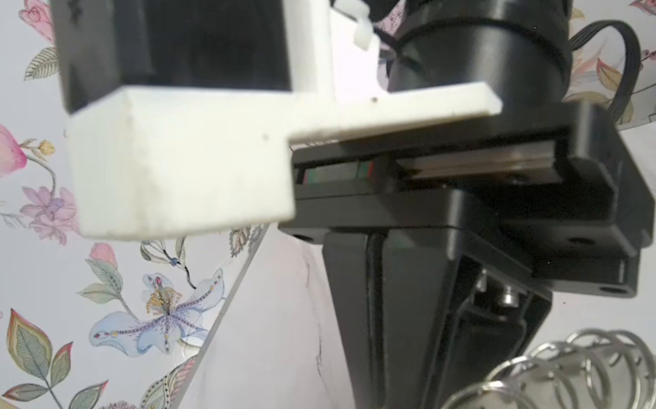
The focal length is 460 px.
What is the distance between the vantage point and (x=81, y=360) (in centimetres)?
61.1

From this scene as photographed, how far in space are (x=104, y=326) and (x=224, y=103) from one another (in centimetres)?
66.6

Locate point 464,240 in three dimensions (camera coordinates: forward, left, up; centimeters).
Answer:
(10.9, -3.3, -0.8)

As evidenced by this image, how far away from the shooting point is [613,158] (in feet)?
0.330

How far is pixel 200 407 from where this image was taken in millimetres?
612

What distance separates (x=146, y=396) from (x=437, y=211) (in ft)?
2.219

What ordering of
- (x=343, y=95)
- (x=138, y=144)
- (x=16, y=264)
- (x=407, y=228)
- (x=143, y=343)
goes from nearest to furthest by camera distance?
1. (x=138, y=144)
2. (x=343, y=95)
3. (x=407, y=228)
4. (x=16, y=264)
5. (x=143, y=343)

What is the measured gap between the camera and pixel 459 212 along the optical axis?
0.361ft

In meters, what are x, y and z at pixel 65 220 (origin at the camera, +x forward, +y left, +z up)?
(0.634, 0.347, -0.022)

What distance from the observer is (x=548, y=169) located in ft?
0.341

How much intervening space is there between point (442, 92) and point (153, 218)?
0.222ft

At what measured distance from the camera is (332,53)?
0.093 meters

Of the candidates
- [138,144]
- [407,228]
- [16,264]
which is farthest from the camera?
[16,264]

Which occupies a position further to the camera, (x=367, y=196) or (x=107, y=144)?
(x=367, y=196)

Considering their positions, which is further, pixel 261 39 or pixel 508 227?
pixel 508 227

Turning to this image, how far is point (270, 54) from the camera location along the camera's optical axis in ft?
0.258

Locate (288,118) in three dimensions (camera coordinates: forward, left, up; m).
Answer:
(0.079, 0.006, 0.013)

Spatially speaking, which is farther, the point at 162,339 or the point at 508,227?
the point at 162,339

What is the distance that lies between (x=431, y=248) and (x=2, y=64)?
0.679 m

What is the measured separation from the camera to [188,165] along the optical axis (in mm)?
69

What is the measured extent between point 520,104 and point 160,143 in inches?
4.04

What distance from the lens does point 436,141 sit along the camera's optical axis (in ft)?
0.400
